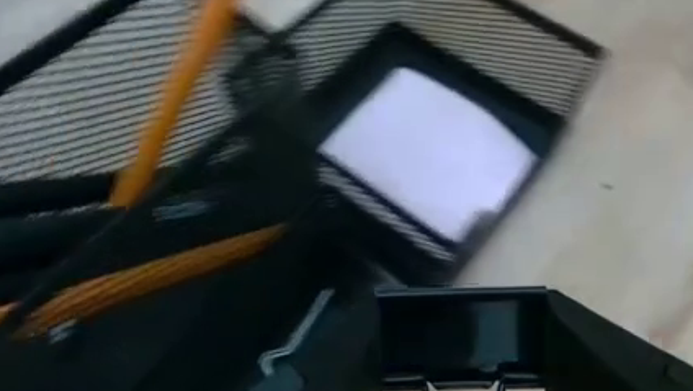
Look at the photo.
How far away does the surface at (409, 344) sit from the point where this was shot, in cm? approx. 10.0 cm
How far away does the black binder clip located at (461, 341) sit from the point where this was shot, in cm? approx. 9.9 cm
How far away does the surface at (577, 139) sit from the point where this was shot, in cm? approx. 23.4 cm
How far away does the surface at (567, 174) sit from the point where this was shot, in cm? approx. 22.6 cm
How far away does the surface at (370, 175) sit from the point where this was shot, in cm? approx. 23.1 cm
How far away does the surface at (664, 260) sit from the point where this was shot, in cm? approx. 20.4 cm
